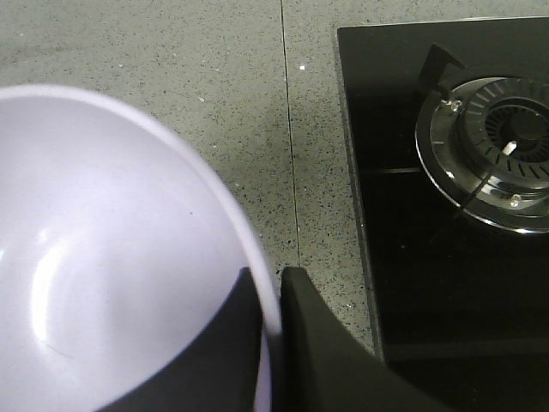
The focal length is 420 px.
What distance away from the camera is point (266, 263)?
97 mm

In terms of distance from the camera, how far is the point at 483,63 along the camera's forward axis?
453mm

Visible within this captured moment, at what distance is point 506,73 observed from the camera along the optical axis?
0.435 meters

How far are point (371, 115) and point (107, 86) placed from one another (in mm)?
283

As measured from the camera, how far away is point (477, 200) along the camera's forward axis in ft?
1.231

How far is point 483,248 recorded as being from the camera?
1.193 ft

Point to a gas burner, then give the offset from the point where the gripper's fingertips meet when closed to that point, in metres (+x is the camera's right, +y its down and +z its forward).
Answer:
(492, 150), offset (0.188, -0.065, 0.250)

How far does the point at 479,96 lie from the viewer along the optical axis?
39.6cm

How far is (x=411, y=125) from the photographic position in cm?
42.2

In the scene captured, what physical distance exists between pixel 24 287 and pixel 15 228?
2.3cm

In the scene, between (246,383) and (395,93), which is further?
(395,93)

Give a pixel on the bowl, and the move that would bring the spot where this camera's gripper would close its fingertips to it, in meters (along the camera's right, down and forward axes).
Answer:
(111, 257), offset (-0.062, -0.005, 0.040)

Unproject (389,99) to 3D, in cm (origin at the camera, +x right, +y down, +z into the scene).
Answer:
(11.7, -9.4, 43.8)

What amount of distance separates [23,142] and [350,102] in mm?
352

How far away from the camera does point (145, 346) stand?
0.509 ft

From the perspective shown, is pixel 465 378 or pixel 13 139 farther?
pixel 465 378

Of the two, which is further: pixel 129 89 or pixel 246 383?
pixel 129 89

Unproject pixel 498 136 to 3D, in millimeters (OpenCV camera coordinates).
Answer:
(202, -49, 388)

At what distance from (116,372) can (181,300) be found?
3.7cm
